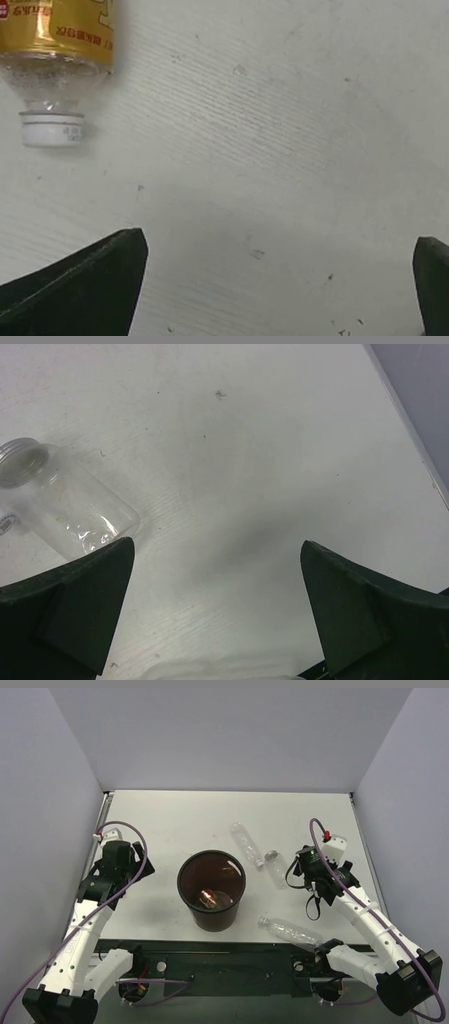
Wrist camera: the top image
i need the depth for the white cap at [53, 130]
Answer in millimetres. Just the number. 259
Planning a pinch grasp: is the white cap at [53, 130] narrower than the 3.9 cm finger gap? Yes.
